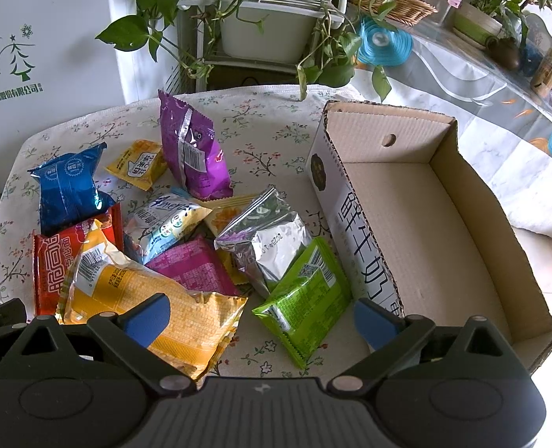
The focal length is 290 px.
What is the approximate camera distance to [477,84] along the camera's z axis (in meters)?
0.41

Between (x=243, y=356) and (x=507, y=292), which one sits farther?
(x=507, y=292)

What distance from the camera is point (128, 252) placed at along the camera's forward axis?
21.4 centimetres

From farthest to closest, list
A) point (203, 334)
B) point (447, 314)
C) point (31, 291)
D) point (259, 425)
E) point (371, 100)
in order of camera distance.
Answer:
point (371, 100)
point (447, 314)
point (31, 291)
point (203, 334)
point (259, 425)

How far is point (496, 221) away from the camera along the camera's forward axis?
0.26m

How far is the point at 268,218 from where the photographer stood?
0.23 m

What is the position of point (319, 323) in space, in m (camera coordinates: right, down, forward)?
(0.033, 0.074, 0.208)

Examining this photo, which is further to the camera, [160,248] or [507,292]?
[507,292]

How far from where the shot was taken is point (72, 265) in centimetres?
15.8

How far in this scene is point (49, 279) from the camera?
0.588ft

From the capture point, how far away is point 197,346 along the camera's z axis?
16.4 cm

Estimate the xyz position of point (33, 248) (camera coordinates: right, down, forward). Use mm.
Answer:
(-213, 21, 191)

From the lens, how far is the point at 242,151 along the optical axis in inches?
13.15

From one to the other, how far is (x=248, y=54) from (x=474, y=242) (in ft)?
1.88

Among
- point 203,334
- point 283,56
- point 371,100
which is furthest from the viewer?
point 283,56

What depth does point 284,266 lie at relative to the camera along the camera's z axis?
21.5 cm

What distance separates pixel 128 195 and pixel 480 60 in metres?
0.69

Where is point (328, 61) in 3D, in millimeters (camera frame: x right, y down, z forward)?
(79, -236, 374)

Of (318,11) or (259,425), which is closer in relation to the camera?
(259,425)

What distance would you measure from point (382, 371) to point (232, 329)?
14.5 centimetres

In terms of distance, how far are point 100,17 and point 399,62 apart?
0.46 metres

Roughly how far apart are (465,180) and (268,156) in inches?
9.66

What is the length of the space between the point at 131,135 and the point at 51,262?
0.21m
